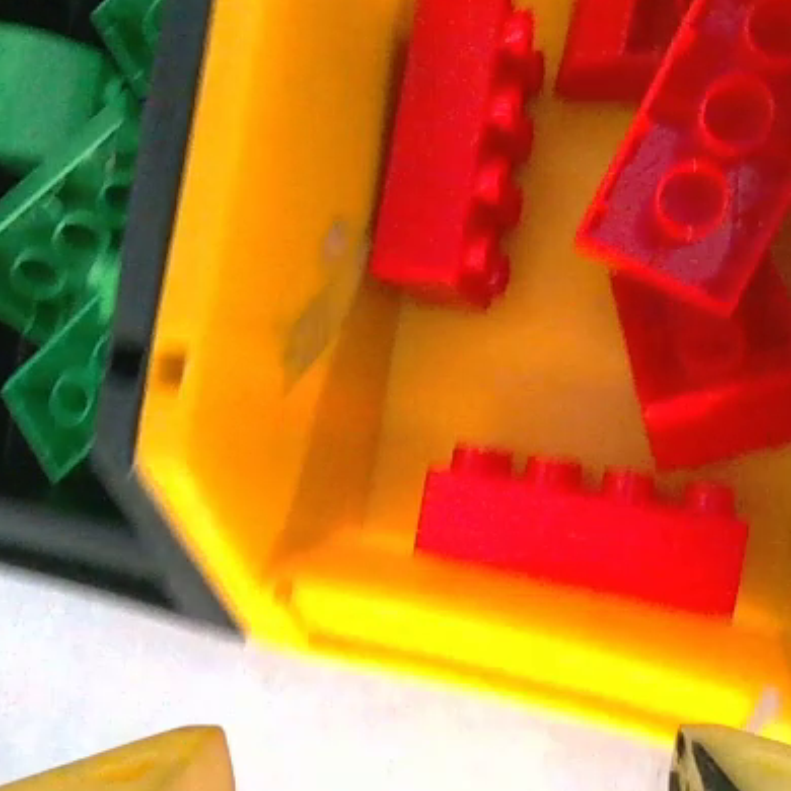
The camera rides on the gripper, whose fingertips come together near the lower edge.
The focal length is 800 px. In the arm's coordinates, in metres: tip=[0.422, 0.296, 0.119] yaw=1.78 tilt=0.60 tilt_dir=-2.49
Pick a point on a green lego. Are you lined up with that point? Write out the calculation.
Green lego: pixel (128, 19)
Where the gripper would land if lowered straight down: (538, 674)
Offset right in the image ≈ -0.105 m
Offset up in the image ≈ 0.160 m
Image right, in the arm's axes = (cos(yaw), sin(yaw)) = (cos(1.78), sin(1.78)) = (-0.208, 0.978)
Image up, in the arm's axes = (-sin(yaw), cos(yaw)) = (-0.978, -0.208)
Move = offset right × image right + offset up × image up = -0.105 × (-0.208, 0.978) + 0.160 × (-0.978, -0.208) = (-0.135, -0.136) m
New position = tip + move = (0.422, 0.296) + (-0.135, -0.136) = (0.287, 0.160) m
Distance to move = √((-0.135)² + (-0.136)²) = 0.192 m
Lined up (within 0.02 m)? 0.192 ≥ 0.02, so no
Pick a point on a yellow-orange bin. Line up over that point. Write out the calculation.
Yellow-orange bin: pixel (309, 392)
Where the gripper would land if lowered straight down: (538, 674)
Offset right in the image ≈ -0.046 m
Offset up in the image ≈ 0.057 m
Image right, in the arm's axes = (cos(yaw), sin(yaw)) = (cos(1.78), sin(1.78)) = (-0.208, 0.978)
Image up, in the arm's axes = (-sin(yaw), cos(yaw)) = (-0.978, -0.208)
Move = offset right × image right + offset up × image up = -0.046 × (-0.208, 0.978) + 0.057 × (-0.978, -0.208) = (-0.046, -0.057) m
New position = tip + move = (0.422, 0.296) + (-0.046, -0.057) = (0.376, 0.239) m
Distance to move = √((-0.046)² + (-0.057)²) = 0.073 m
Lined up already (within 0.02 m)? 0.073 ≥ 0.02, so no
